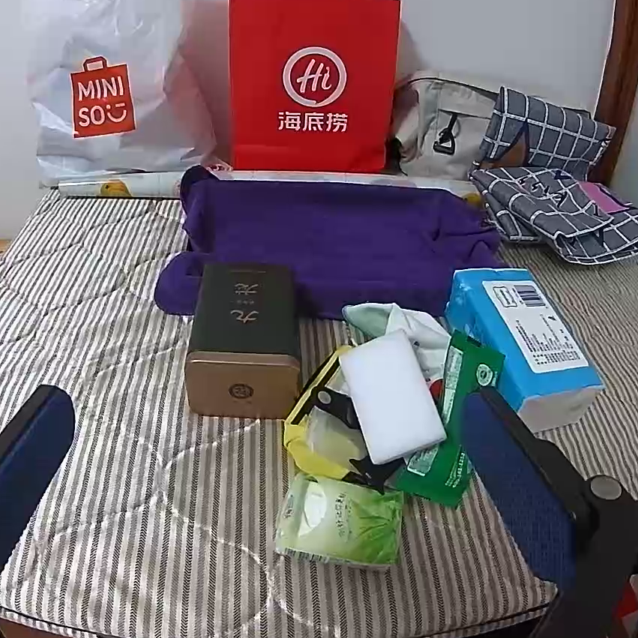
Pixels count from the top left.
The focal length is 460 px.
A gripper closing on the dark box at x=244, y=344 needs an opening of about 7.8 centimetres.
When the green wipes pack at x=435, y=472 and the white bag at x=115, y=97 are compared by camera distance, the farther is the white bag.
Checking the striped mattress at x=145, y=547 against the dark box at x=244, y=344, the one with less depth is the striped mattress.
